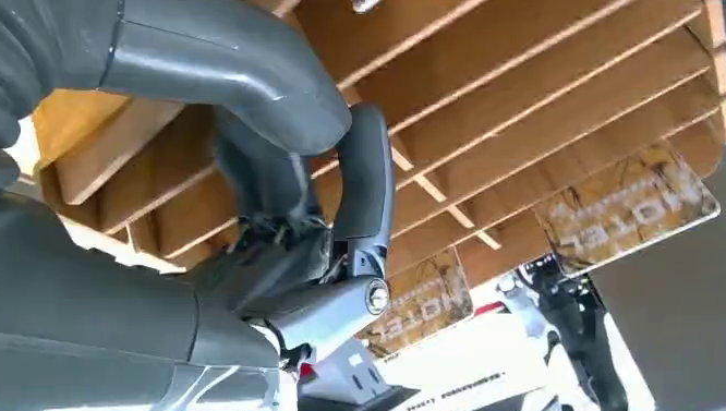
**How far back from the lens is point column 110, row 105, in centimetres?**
14.3 centimetres or so.

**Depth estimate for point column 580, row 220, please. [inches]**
6.9 inches.

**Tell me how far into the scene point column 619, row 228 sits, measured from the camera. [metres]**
The depth is 0.164 metres.

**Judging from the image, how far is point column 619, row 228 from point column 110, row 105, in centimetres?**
Looks like 17.2 centimetres.

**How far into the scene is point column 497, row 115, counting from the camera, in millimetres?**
Point column 497, row 115 sits about 154 millimetres away.

